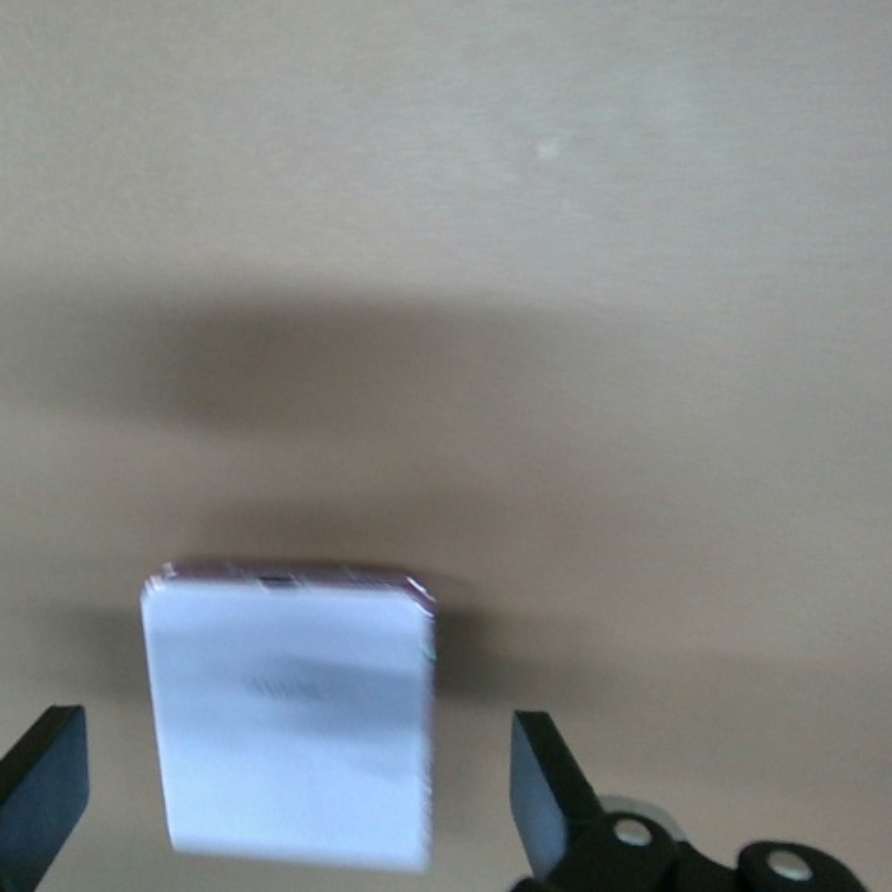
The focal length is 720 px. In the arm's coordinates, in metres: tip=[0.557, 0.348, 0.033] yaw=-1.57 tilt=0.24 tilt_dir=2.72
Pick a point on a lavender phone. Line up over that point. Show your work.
Lavender phone: pixel (288, 716)
Where the gripper would land: (311, 680)
Gap right in the image ≈ -0.006 m
Gap up in the image ≈ -0.011 m
Image right, in the arm's axes = (cos(yaw), sin(yaw)) = (cos(-1.57), sin(-1.57)) = (0.001, -1.000)
Image up, in the arm's axes = (-sin(yaw), cos(yaw)) = (1.000, 0.001)
Move = gap right × image right + gap up × image up = -0.006 × (0.001, -1.000) + (-0.011) × (1.000, 0.001) = (-0.011, 0.006) m
Target = tip + move = (0.557, 0.348) + (-0.011, 0.006) = (0.546, 0.354) m
Length of the move = √((-0.011)² + 0.006²) = 0.013 m
Lined up to begin with (within 0.02 m)? 0.013 < 0.02, so yes
